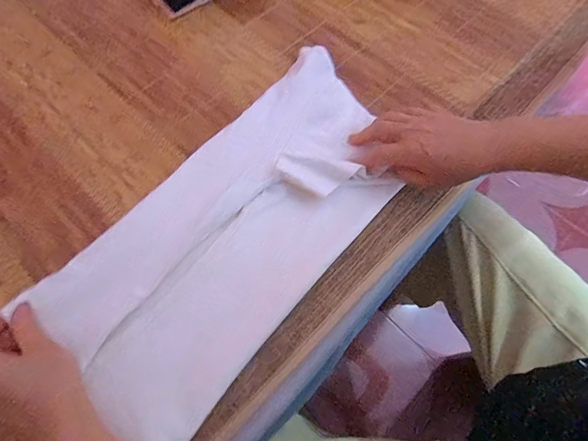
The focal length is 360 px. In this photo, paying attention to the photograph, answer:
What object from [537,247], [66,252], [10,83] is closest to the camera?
[66,252]

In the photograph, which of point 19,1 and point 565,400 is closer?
point 565,400

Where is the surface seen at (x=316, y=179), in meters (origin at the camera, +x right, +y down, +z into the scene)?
(0.023, -0.044, 0.394)

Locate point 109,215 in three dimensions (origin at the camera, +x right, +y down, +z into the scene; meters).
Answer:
(-0.201, -0.006, 0.378)

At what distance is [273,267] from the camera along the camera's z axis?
36.6cm

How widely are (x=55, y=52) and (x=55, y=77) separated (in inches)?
1.79

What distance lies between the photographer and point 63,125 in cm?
42.8

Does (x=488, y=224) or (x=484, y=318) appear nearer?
(x=484, y=318)

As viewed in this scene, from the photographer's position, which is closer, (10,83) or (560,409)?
(560,409)

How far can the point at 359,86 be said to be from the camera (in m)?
0.488

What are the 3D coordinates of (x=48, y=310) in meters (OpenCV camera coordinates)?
(-0.228, 0.083, 0.315)

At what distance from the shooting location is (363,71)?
1.669 ft

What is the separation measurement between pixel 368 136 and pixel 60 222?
1.154ft

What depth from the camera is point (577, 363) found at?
14.70 inches

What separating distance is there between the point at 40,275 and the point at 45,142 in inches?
6.86

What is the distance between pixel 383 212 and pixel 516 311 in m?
0.233

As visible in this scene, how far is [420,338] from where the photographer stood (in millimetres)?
930

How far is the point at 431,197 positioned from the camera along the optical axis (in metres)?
0.422

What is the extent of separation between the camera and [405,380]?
877mm

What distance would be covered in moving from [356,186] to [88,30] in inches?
17.13

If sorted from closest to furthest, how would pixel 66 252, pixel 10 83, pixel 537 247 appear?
pixel 66 252 → pixel 10 83 → pixel 537 247

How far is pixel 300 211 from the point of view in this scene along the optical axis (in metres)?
0.384

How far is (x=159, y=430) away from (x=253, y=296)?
13.9cm
